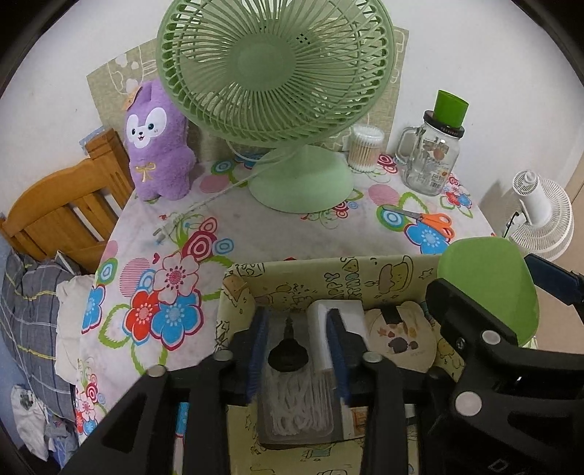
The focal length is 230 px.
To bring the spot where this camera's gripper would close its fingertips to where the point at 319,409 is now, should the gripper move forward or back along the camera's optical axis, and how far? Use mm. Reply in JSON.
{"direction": "forward", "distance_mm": 30}

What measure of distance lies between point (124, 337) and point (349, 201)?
374 millimetres

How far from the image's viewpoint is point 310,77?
0.134 m

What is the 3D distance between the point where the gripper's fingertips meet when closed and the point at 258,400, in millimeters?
106

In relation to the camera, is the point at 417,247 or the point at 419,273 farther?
the point at 417,247

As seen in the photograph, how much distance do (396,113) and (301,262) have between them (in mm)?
402

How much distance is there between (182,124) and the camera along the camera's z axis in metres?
0.279

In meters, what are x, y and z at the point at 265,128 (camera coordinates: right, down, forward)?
(-0.028, -0.119, 0.187)

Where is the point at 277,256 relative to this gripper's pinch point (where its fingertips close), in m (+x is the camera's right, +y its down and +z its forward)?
(-0.021, -0.034, 0.147)

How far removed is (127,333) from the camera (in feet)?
0.706

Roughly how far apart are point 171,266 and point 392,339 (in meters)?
0.277

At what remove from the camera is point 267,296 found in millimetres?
182

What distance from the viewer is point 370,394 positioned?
0.197 ft

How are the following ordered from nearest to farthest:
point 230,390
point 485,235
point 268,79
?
point 230,390 → point 268,79 → point 485,235

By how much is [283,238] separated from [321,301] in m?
0.138

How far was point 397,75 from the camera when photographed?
0.921 feet

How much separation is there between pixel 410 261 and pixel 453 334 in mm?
103

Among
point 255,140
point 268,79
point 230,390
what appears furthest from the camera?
point 255,140

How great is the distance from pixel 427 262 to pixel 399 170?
0.984 feet

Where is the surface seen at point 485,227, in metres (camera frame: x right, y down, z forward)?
(0.357, -0.053, 0.306)

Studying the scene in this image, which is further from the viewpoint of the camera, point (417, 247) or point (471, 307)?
point (417, 247)

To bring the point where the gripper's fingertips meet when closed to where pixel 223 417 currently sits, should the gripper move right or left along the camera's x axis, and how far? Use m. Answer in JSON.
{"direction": "left", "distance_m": 0.020}

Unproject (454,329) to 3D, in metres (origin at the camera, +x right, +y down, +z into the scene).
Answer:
(0.058, 0.027, 0.063)

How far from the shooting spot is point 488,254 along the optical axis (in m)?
0.093

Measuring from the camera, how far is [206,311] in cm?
23.7

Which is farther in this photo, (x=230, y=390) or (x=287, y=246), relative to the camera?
(x=287, y=246)

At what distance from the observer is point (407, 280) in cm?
17.4
